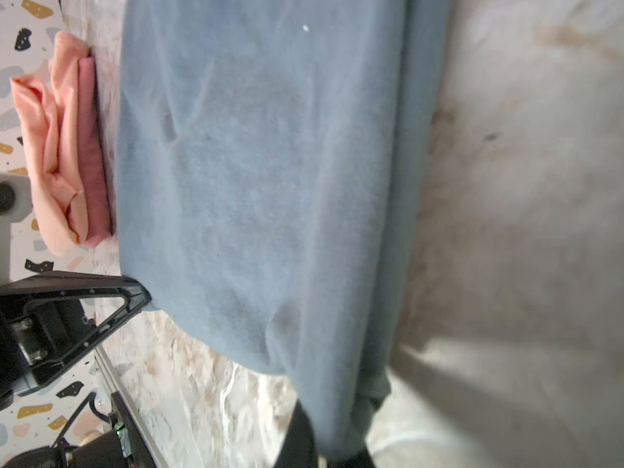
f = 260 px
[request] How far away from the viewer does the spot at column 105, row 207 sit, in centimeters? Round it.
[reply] Estimated at 38 centimeters.
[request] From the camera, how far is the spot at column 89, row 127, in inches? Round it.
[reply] Around 14 inches.
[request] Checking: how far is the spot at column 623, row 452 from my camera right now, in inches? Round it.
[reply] 2 inches or so.
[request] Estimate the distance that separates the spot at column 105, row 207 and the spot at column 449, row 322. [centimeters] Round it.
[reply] Best guess: 45 centimeters.
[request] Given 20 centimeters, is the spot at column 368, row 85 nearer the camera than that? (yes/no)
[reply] Yes
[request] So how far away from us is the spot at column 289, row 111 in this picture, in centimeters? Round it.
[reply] 9 centimeters, roughly.
